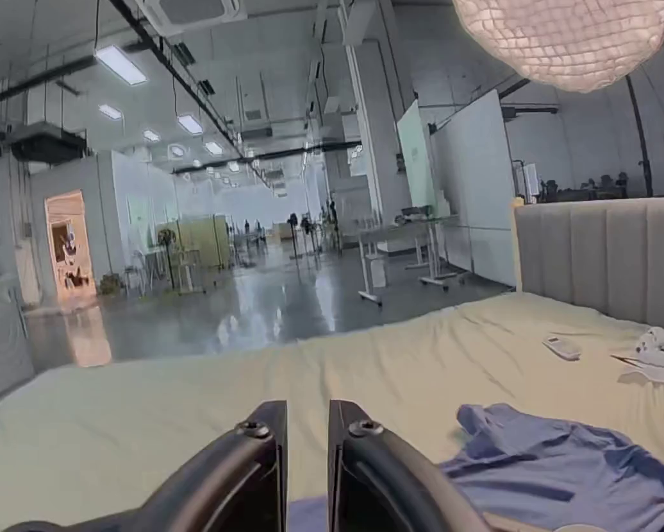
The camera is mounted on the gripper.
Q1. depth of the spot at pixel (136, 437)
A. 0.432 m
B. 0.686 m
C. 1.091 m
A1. B.

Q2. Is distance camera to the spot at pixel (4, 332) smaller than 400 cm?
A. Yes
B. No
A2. A.

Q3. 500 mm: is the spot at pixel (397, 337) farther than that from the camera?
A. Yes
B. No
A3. A.

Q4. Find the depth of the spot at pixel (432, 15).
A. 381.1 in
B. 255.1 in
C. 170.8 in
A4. B.

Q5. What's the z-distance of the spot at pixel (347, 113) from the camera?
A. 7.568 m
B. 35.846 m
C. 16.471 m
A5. A.

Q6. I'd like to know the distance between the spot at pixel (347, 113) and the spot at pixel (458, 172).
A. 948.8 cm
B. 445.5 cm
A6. B.

